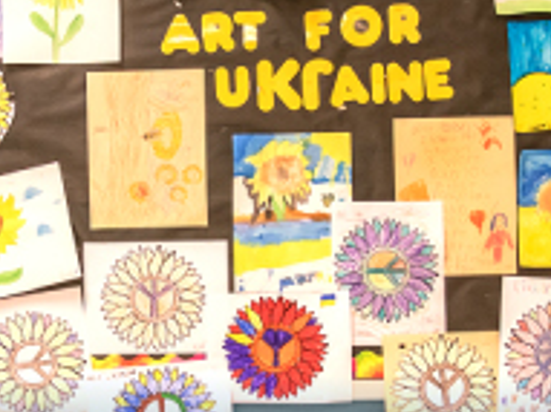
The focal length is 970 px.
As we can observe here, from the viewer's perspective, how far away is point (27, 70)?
1850mm

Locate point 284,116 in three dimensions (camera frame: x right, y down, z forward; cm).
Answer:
(1, -17, 186)

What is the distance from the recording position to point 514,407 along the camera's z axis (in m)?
1.84

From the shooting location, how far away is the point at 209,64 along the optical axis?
6.13 ft

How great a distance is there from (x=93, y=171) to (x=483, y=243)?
0.75m

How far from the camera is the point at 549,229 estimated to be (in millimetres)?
1868

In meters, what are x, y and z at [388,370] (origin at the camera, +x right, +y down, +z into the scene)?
(0.21, 0.31, 1.82)

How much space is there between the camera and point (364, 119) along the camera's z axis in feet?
6.14

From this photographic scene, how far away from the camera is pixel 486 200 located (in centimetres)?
187

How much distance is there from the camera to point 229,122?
1.86 metres

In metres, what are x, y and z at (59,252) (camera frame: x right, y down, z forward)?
(-0.41, 0.09, 1.81)

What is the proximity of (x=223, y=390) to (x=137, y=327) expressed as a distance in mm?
203

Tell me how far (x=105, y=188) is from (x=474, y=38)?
2.47 ft

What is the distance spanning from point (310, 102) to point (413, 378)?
1.83 feet

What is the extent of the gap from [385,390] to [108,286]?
56cm

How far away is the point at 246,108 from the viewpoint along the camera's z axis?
1.86m

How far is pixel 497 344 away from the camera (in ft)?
6.05

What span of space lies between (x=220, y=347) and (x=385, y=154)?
480 millimetres
